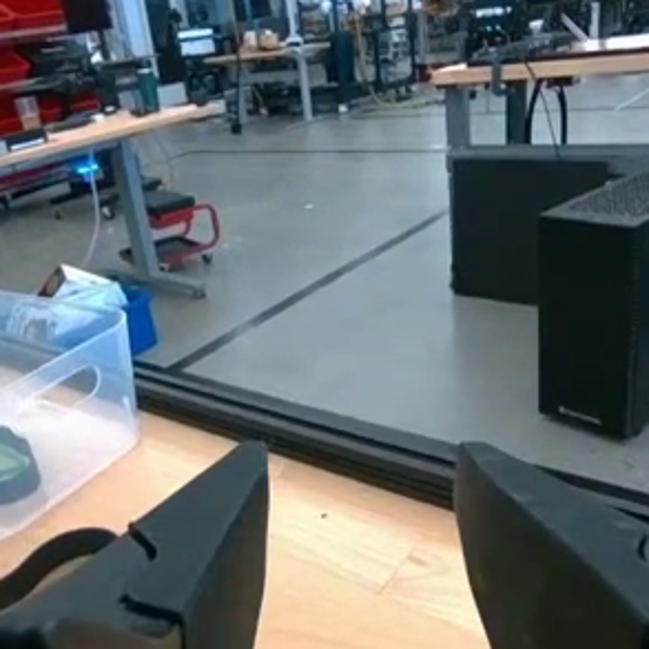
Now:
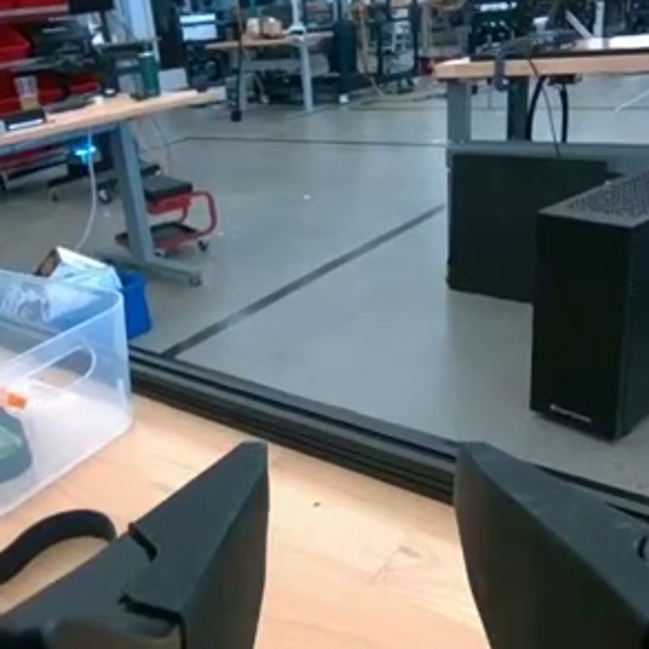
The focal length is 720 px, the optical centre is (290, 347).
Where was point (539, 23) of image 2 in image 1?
[535, 26]
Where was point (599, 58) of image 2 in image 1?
[595, 59]
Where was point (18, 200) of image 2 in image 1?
[23, 219]
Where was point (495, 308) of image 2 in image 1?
[500, 312]
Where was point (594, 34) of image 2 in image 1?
[590, 35]
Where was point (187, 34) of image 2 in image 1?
[185, 49]
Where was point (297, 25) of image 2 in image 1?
[294, 37]
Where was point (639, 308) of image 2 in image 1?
[644, 308]
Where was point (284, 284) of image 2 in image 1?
[289, 294]
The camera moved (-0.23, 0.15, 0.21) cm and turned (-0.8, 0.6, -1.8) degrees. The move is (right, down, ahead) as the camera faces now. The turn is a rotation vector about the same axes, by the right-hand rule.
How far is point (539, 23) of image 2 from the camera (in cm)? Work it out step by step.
Same point in image 1: (535, 26)
Lens distortion: small
Corrected for the turn = (535, 26) rotated by (0.8, -0.6, 1.8) degrees = (538, 23)
Disparity in x = 538 - 539 = -1 px, too small to triangulate
Estimated depth ≈ 242.2 cm
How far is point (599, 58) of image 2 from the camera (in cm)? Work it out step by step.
Same point in image 1: (595, 59)
Lens distortion: small
Corrected for the turn = (595, 59) rotated by (0.8, -0.6, 1.8) degrees = (597, 58)
Disparity in x = 597 - 599 = -2 px, too small to triangulate
Estimated depth ≈ 193.0 cm
